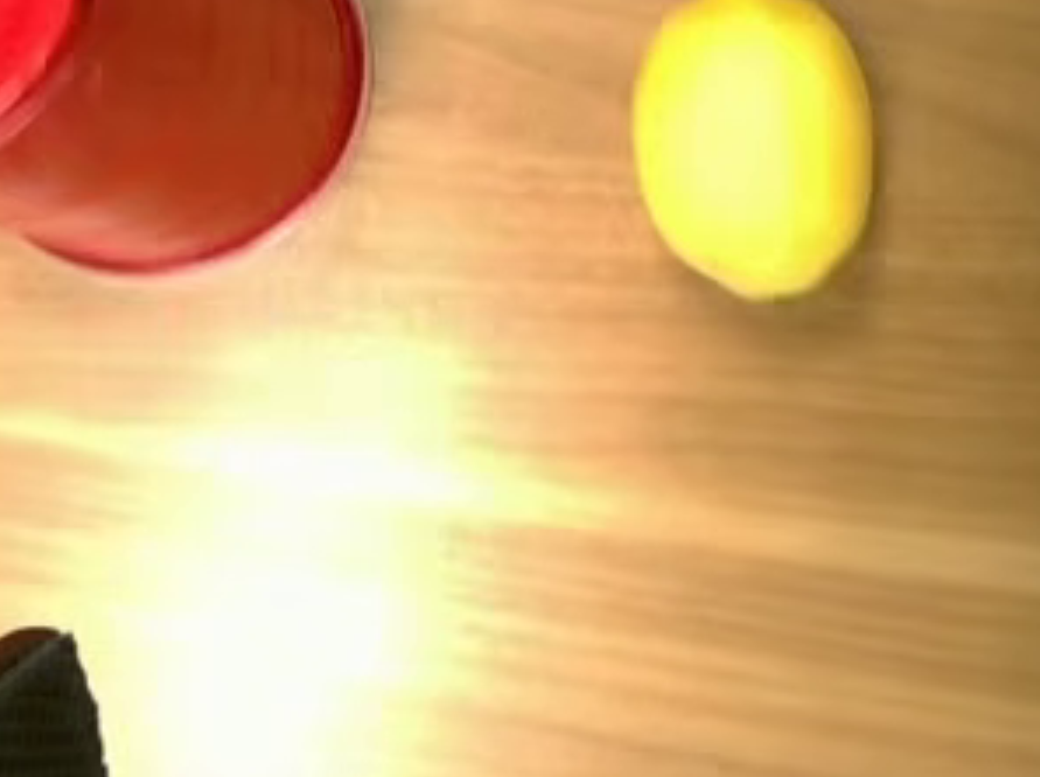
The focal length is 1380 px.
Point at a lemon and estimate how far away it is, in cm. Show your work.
Pixel: (754, 134)
Edges: (632, 129), (873, 129)
Size in pixels = 873 - 632 = 241 px
Real size ≈ 4.9 cm
Distance from the camera = focal length * real size / size in pixels = 1380 * 4.9 / 241 = 28.1 cm
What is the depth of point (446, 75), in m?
0.308
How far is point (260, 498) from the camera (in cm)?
30.4
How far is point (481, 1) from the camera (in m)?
0.309
